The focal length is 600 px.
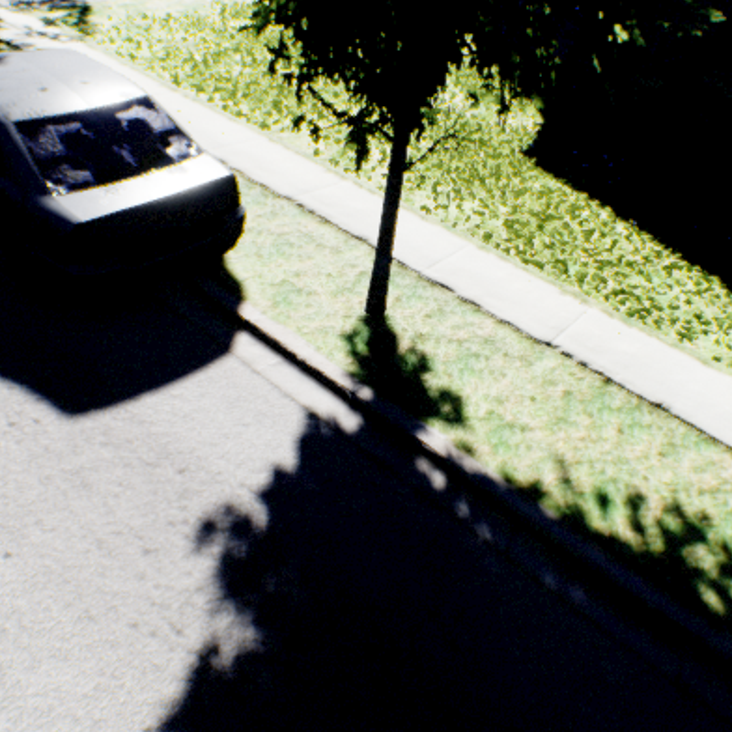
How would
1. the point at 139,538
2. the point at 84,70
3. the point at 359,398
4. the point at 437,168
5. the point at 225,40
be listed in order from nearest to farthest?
1. the point at 139,538
2. the point at 359,398
3. the point at 84,70
4. the point at 437,168
5. the point at 225,40

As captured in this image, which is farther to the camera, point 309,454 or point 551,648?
point 309,454

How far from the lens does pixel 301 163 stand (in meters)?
8.96

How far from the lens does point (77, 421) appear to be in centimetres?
492

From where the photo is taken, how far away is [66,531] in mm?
4220

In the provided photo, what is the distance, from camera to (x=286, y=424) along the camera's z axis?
515cm

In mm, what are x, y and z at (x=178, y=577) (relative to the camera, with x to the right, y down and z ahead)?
(-1175, 1340, 4057)

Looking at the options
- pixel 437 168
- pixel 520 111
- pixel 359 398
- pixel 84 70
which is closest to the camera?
pixel 359 398

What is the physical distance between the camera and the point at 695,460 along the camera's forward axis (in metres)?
5.23

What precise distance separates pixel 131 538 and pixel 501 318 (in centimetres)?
419

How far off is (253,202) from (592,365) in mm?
4697

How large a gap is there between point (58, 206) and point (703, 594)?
19.2ft

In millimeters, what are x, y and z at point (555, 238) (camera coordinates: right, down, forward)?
(2766, -1863, 8339)

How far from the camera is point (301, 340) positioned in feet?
19.1

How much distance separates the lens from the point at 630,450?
5226 millimetres

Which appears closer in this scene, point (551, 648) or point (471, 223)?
point (551, 648)

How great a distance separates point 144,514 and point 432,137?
8.59 metres

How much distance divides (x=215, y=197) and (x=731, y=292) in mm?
6850

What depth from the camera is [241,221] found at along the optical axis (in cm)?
617

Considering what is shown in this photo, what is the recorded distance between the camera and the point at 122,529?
4.27 metres

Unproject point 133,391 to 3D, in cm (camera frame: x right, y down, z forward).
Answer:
(-191, 19, 523)

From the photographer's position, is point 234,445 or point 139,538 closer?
point 139,538

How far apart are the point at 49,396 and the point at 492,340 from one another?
404cm
